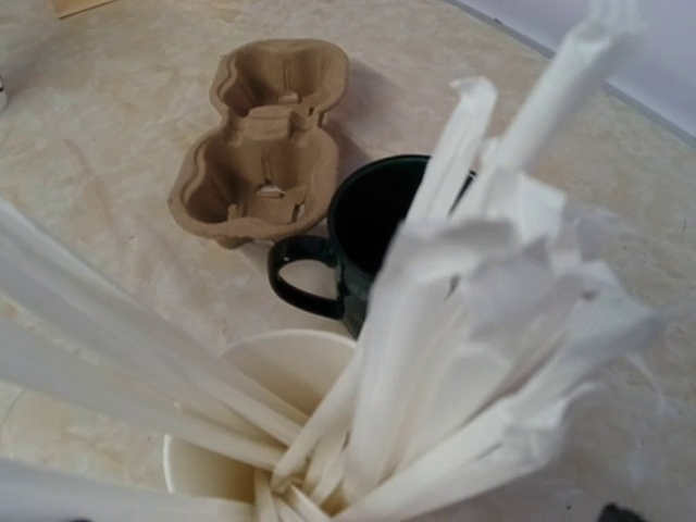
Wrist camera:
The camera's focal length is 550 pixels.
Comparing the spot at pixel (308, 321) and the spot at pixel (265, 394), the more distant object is the spot at pixel (308, 321).
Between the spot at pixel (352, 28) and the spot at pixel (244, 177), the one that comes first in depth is the spot at pixel (244, 177).
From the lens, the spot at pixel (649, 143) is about 42 cm away.
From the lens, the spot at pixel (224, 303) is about 34 cm away.
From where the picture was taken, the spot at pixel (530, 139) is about 9 cm away.
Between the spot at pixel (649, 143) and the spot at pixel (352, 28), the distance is 30 cm.
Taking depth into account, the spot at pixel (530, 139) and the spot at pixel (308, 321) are 26 cm apart.
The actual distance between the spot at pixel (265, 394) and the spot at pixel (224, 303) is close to 15 cm.
